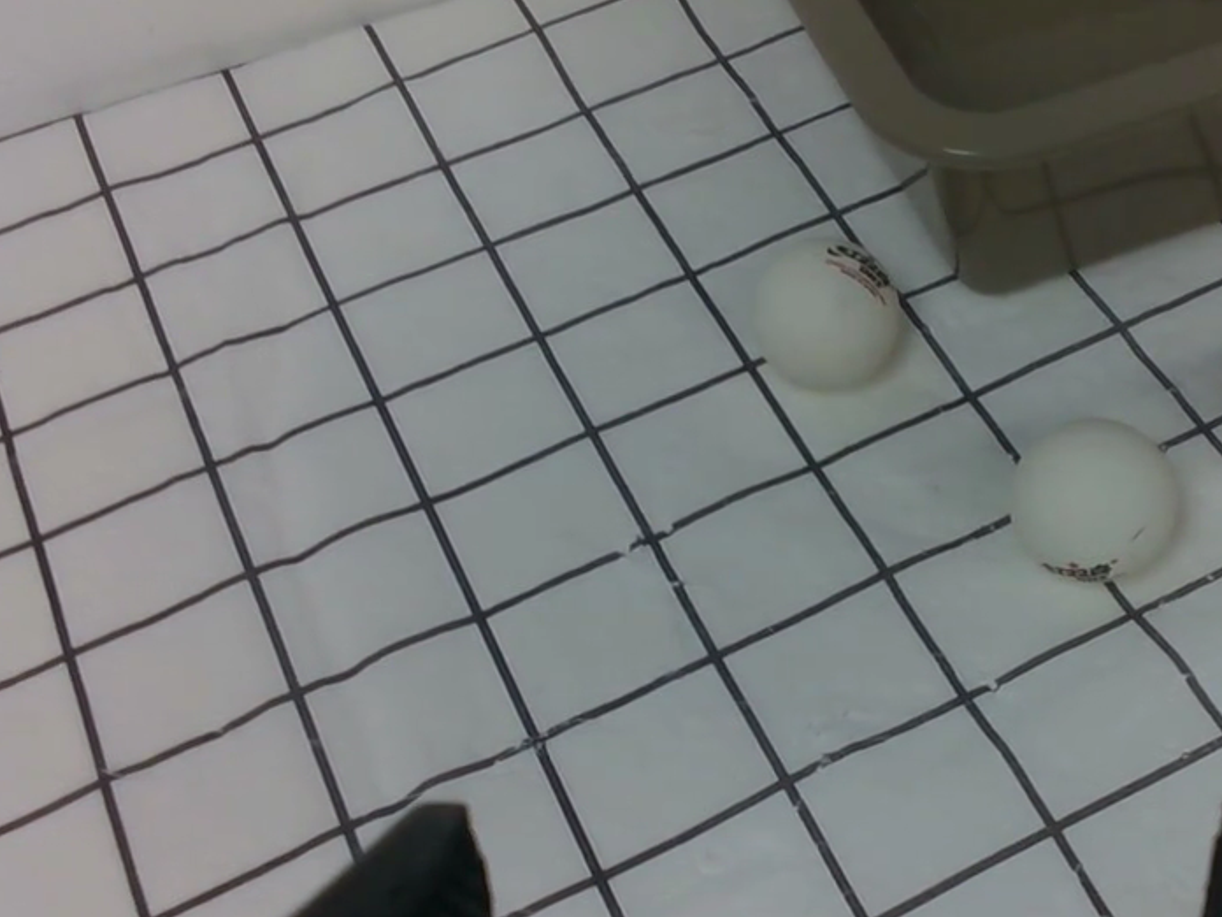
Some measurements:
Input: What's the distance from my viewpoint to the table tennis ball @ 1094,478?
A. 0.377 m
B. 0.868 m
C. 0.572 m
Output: A
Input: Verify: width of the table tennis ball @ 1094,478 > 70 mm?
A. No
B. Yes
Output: A
